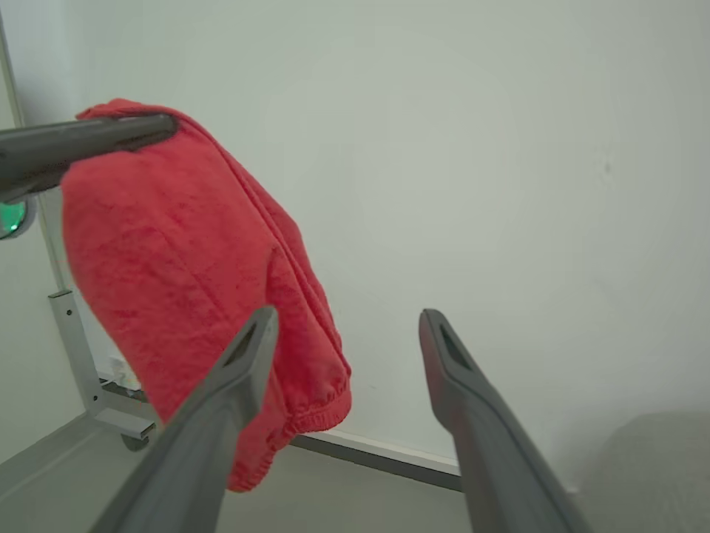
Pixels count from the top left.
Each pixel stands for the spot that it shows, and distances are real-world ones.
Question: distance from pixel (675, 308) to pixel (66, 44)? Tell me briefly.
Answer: The straight-line distance between pixel (675, 308) and pixel (66, 44) is 121.4 cm.

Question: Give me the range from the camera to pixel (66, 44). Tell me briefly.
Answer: Pixel (66, 44) lies at roughly 77.1 cm from the camera.

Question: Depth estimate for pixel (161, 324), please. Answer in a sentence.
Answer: Relative to the camera, pixel (161, 324) sits at a depth of 15.3 cm.

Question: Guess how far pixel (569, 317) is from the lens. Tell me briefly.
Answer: Pixel (569, 317) is at a depth of 52.8 cm.

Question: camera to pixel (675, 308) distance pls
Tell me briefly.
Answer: The depth of pixel (675, 308) is 47.3 cm.

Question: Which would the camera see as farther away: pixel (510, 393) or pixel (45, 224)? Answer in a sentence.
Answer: Of pixel (510, 393) and pixel (45, 224), the one sitting further away is pixel (45, 224).

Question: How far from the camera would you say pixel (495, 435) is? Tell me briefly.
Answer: Measured from the camera, pixel (495, 435) is 6.7 cm away.

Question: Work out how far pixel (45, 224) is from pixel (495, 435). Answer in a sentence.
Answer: In the real scene, pixel (45, 224) and pixel (495, 435) are separated by 97.7 cm, point to point.

